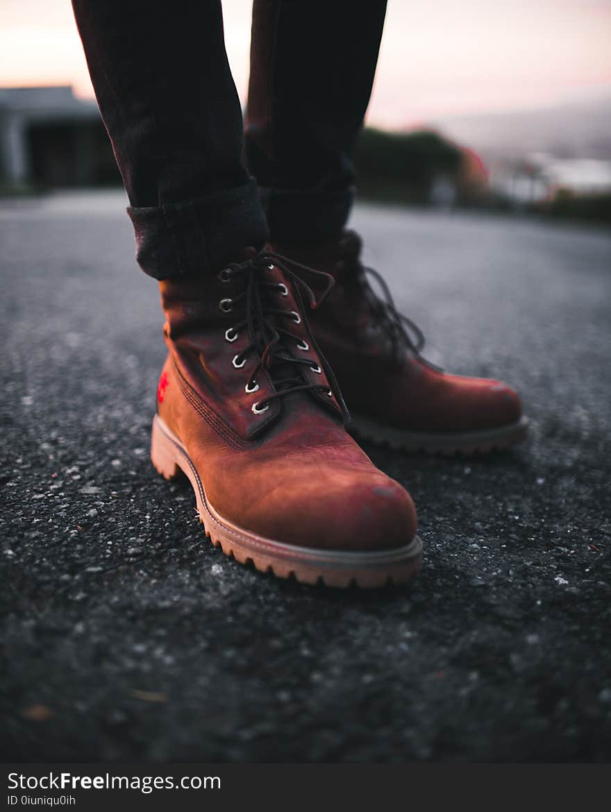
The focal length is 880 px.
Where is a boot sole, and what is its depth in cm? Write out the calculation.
Location: (282, 552)
Edges: (153, 463), (404, 583)
Apparent size = sqrt((404 - 153)^2 + (583 - 463)^2) = 278 px
Actual size: about 22.1 cm
Depth = focal length * actual size / apparent size = 880 * 22.1 / 278 = 70.0 cm
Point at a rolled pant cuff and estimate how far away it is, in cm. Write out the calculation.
Location: (197, 232)
Edges: (136, 250), (264, 214)
Apparent size = sqrt((264 - 136)^2 + (250 - 214)^2) = 133 px
Actual size: about 11.8 cm
Depth = focal length * actual size / apparent size = 880 * 11.8 / 133 = 78.1 cm
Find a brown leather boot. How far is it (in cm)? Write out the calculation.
Location: (273, 434)
Edges: (192, 281), (361, 586)
Apparent size = sqrt((361 - 192)^2 + (586 - 281)^2) = 349 px
Actual size: about 30.4 cm
Depth = focal length * actual size / apparent size = 880 * 30.4 / 349 = 76.7 cm
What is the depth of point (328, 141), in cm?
91.0
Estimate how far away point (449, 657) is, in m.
0.643
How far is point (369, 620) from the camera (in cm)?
67.1
